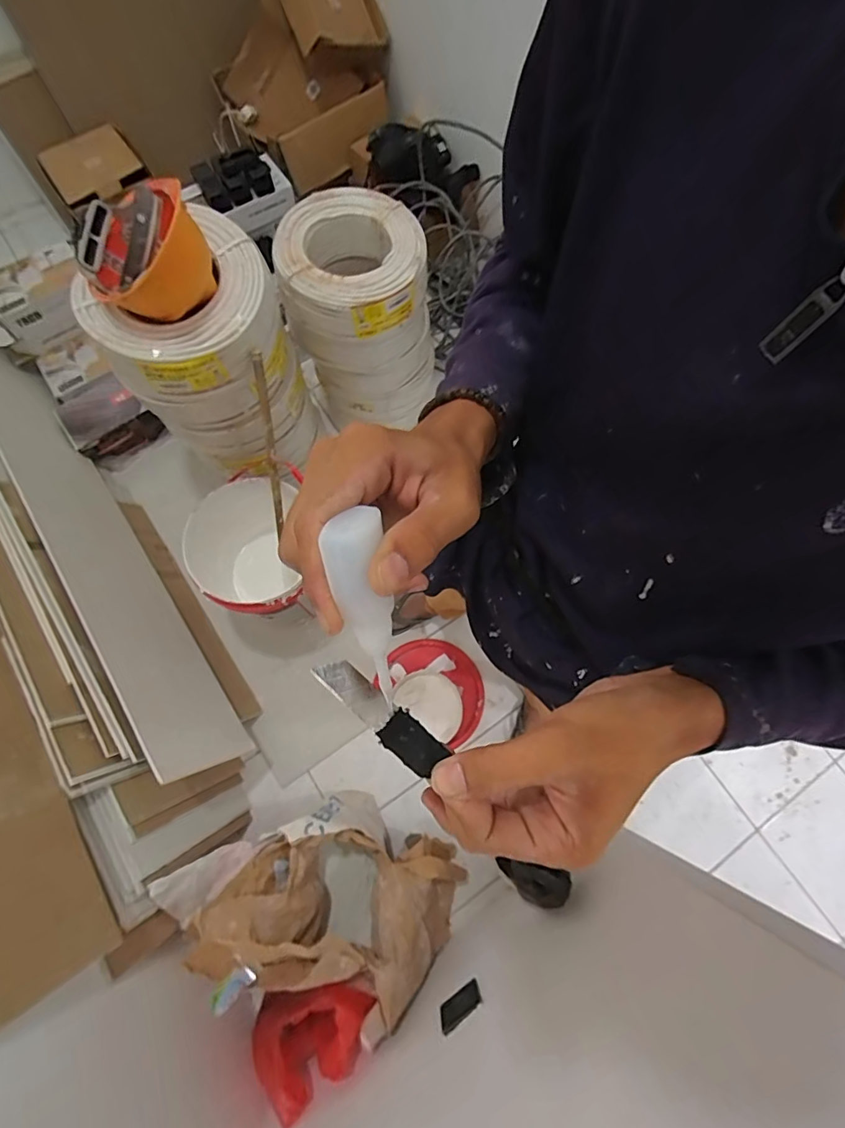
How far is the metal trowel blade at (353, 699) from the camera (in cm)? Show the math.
Opposite edges: (318, 665), (384, 727)
Real size ≈ 4.7 cm
Apparent size = √((384 - 318)² + (727 - 665)²) = 91 px
Focal length ≈ 490 px
Depth = focal length · real size / apparent size = 490 · 4.7 / 91 = 25.3 cm
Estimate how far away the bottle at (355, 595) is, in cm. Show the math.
Opposite edges: (362, 505), (390, 708)
Real size ≈ 8.7 cm
Apparent size = √((390 - 362)² + (708 - 505)²) = 205 px
Depth = focal length · real size / apparent size = 490 · 8.7 / 205 = 20.8 cm
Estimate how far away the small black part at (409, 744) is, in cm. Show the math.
Opposite edges: (392, 712), (446, 759)
Real size ≈ 3.5 cm
Apparent size = √((446 - 392)² + (759 - 712)²) = 72 px
Depth = focal length · real size / apparent size = 490 · 3.5 / 72 = 23.8 cm
